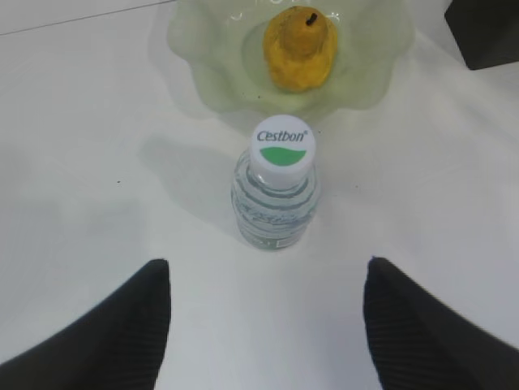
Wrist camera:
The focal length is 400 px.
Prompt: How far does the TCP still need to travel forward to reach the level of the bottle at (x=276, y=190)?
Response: Depth-wise, along the approach, the bottle at (x=276, y=190) lies in front of the fingers by 3in.

